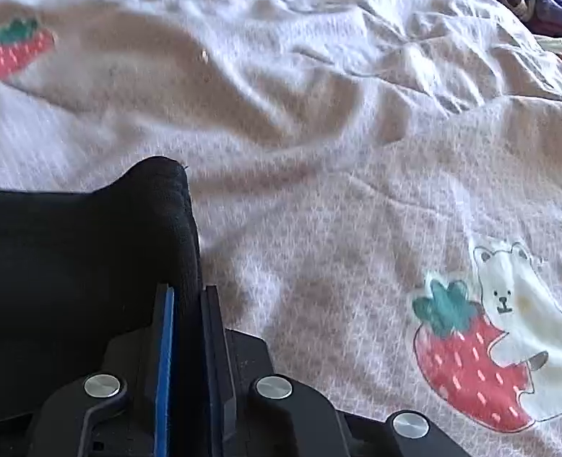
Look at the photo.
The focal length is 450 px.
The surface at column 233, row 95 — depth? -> Depth: 21.3 centimeters.
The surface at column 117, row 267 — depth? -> Depth: 12.8 centimeters.
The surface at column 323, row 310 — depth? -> Depth: 15.6 centimeters.
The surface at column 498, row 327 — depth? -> Depth: 16.7 centimeters.
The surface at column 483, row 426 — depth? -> Depth: 13.7 centimeters.
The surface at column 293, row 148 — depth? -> Depth: 20.2 centimeters.
